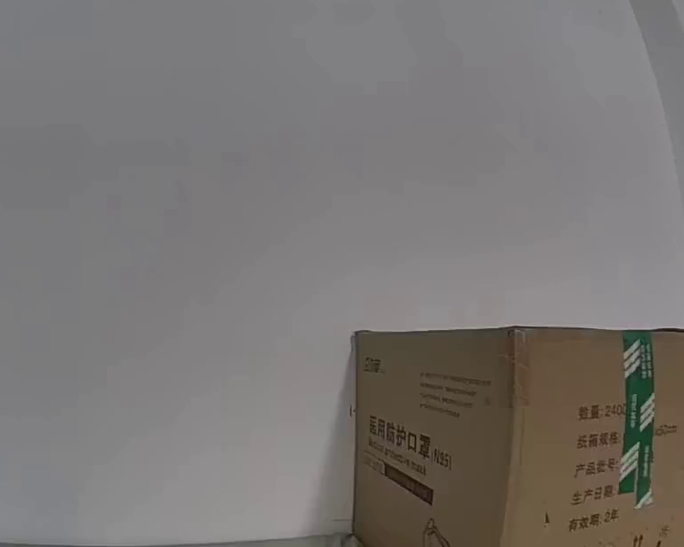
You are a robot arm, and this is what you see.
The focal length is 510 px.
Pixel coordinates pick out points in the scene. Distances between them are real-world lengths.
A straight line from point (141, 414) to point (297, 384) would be 14 inches long.
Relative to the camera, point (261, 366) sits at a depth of 45 inches.
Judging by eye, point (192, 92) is 46 inches from the camera.
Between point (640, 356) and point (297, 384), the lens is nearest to point (640, 356).
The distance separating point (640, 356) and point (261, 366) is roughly 31 inches.
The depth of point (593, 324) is 58 inches.
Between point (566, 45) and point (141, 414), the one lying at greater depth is point (566, 45).
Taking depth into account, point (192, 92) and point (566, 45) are 50 inches apart.
